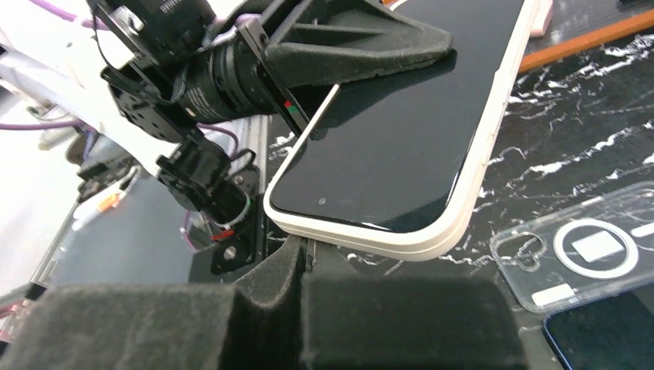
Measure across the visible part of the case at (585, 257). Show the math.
True size: about 8.3 cm
Edges: (569, 208), (599, 297)
Apparent size = sqrt((599 - 569)^2 + (297 - 208)^2) = 94 px
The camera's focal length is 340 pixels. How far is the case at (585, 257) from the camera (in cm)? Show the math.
Depth = focal length * true size / apparent size = 340 * 8.3 / 94 = 30.0 cm
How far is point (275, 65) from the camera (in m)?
0.16
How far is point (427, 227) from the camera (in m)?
0.09
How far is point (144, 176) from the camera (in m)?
0.77
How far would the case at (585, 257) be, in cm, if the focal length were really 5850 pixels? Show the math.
Depth = focal length * true size / apparent size = 5850 * 8.3 / 94 = 516.5 cm
